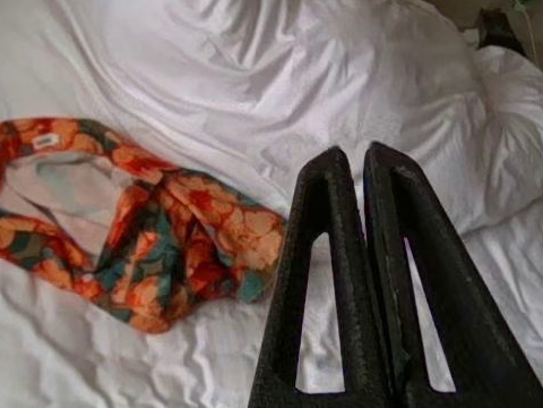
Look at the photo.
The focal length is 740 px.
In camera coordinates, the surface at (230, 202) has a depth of 39 inches.
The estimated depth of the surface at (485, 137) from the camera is 45 inches.
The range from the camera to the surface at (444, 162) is 42 inches.
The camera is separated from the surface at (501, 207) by 46 inches.
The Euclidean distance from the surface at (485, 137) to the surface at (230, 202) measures 17 inches.
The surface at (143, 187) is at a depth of 37 inches.
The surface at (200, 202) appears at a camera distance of 38 inches.
